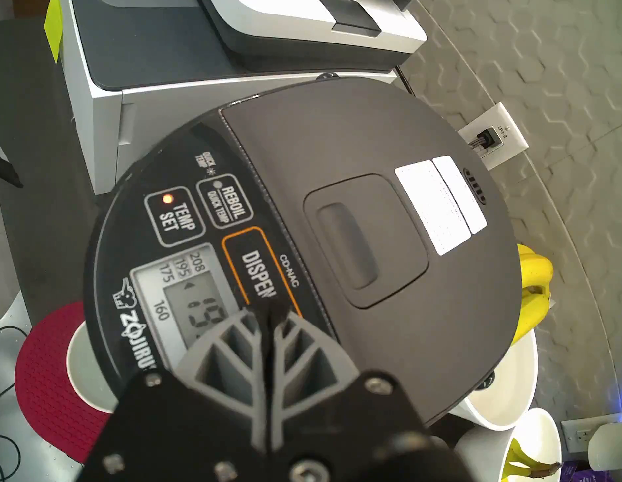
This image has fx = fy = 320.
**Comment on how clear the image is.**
The image is fairly clear, with most of the button labels readable, though the white labels on the lid look washed out.

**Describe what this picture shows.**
A gripper is positioned over the control panel of a dark Zojirushi hot water dispenser, with a white machine behind it and bananas and white containers nearby.

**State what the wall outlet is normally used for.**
Supplying electricity to plugged-in devices

**Quick check: how far is the surface at <44, 36> from the orange-edged DISPENSE button at pixel <254, 272>?**
Around 61 centimeters, point to point.

**Compute the norm of the vector from the surface at <36, 274> to the surface at <149, 360>.**
Close to 36 centimeters.

